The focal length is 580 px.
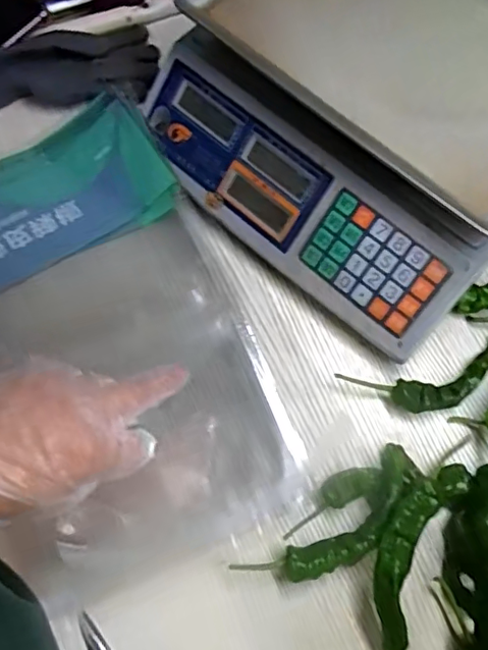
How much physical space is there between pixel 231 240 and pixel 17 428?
27.6 centimetres

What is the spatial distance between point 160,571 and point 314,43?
0.441 m

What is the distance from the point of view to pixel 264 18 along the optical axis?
49.1cm

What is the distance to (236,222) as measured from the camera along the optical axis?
51.9 centimetres

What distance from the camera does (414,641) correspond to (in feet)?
1.350

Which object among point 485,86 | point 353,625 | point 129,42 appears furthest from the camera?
point 129,42

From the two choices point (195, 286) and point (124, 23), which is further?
point (124, 23)

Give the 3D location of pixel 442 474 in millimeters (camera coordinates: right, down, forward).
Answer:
(155, 116, 435)

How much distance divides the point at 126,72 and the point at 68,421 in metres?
0.421

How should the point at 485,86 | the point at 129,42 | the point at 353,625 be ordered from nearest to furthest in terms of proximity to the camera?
the point at 353,625 → the point at 485,86 → the point at 129,42

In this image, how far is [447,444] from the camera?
46.0cm

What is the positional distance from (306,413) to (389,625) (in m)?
0.170

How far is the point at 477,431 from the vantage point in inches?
18.19

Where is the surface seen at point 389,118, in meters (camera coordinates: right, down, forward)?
(0.120, -0.167, 0.468)

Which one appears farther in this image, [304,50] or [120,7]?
[120,7]

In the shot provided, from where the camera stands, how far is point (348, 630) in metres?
0.417

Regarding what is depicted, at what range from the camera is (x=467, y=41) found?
0.472m

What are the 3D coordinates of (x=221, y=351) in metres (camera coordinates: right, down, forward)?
(-0.017, 0.024, 0.494)

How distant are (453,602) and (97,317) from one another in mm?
367

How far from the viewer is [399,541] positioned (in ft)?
1.295

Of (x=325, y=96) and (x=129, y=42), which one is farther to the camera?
(x=129, y=42)

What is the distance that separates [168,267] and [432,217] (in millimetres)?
235

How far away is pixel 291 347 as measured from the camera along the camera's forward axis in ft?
1.643
